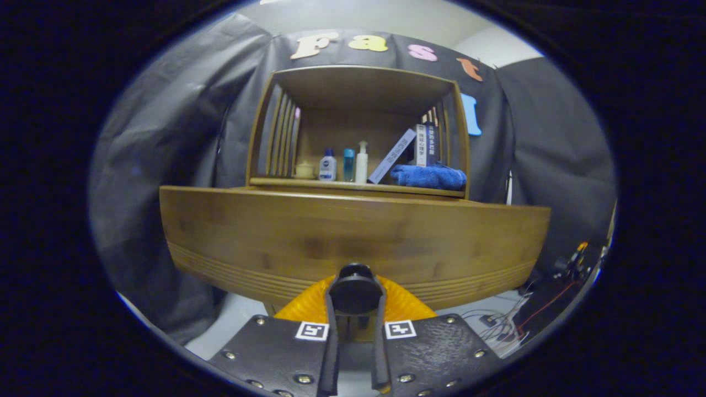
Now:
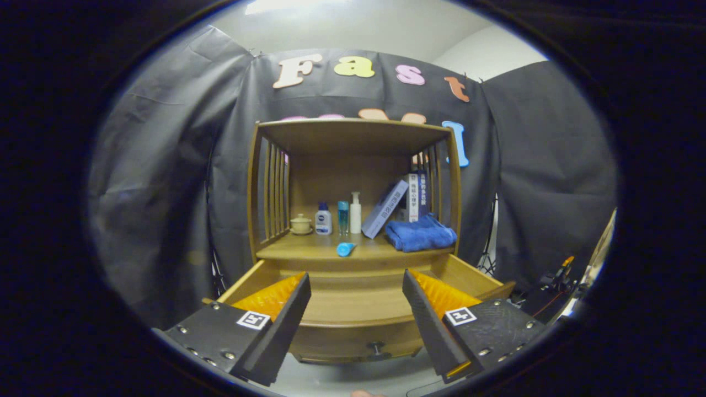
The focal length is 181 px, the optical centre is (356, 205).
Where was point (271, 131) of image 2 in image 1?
[284, 78]
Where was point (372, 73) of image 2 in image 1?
[385, 48]
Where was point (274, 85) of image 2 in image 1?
[292, 56]
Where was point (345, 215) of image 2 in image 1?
[350, 163]
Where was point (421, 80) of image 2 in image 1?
[433, 58]
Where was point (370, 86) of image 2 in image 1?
[383, 58]
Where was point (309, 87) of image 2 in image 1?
[324, 57]
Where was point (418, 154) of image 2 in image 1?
[427, 113]
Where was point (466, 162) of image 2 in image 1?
[479, 132]
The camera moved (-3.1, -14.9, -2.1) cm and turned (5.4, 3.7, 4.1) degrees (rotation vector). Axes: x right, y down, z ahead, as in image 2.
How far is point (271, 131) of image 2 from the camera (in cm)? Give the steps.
Same point in image 1: (284, 78)
Lens distortion: too large to triangulate
Depth ≈ 41.9 cm
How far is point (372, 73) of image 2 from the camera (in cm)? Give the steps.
Same point in image 1: (385, 48)
Lens distortion: too large to triangulate
Depth ≈ 71.6 cm
